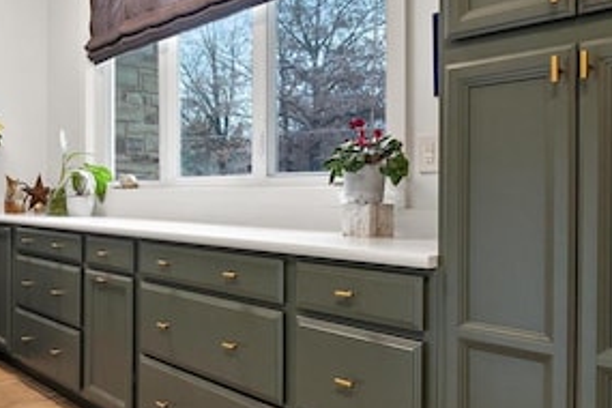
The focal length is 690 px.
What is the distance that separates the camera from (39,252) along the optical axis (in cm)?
319

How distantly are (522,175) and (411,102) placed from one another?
2.96ft

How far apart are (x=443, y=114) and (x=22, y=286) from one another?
250 cm

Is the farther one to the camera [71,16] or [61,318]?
[71,16]

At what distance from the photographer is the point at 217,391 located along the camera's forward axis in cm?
224

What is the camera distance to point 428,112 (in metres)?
2.37

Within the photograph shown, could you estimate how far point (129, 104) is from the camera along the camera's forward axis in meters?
3.94

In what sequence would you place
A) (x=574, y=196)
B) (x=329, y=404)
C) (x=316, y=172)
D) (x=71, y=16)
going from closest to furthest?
(x=574, y=196), (x=329, y=404), (x=316, y=172), (x=71, y=16)

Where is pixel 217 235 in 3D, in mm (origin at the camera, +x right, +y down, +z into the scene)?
(-299, 104, 2274)

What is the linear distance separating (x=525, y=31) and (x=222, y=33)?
202 centimetres

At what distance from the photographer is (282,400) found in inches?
80.3

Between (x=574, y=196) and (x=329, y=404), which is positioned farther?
(x=329, y=404)

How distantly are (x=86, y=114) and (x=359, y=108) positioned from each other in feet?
6.73

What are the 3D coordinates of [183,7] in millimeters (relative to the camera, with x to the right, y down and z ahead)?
(-597, -952, 3270)

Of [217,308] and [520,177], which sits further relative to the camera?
[217,308]

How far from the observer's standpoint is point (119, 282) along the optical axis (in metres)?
2.66

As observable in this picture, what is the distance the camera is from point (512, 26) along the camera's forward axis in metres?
1.59

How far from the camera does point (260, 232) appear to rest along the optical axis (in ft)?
7.82

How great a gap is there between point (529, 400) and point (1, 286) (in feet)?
9.63

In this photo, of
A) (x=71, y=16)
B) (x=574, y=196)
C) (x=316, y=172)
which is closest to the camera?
(x=574, y=196)

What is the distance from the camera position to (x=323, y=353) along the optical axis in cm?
193

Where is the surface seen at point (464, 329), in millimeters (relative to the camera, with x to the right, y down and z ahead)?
(338, 280, 1639)

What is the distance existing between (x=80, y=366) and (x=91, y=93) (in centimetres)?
186
